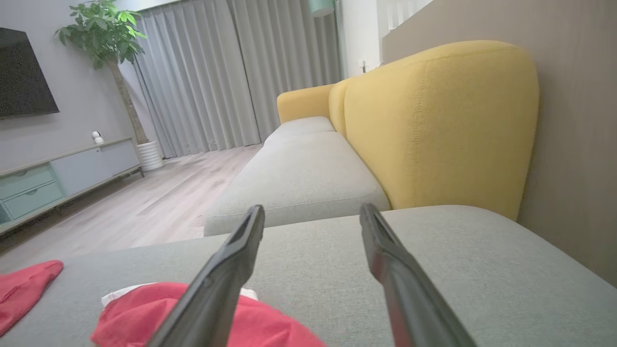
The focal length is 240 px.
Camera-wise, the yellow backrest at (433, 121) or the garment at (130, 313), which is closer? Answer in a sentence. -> The garment is closer to the camera.
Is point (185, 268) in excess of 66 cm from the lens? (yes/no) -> No.
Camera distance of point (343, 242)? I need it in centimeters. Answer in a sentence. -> That's 40 cm.
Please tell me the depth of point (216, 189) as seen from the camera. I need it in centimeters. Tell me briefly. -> 200 cm.
